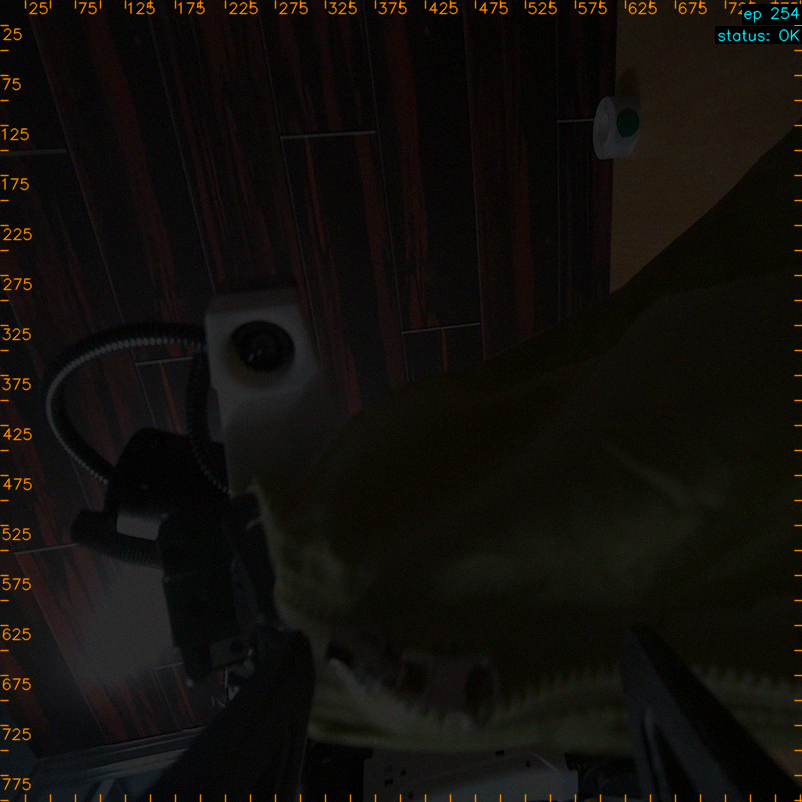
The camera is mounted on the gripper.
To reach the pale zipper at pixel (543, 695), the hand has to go right.
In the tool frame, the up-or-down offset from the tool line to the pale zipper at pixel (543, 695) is 0.6 centimetres down.
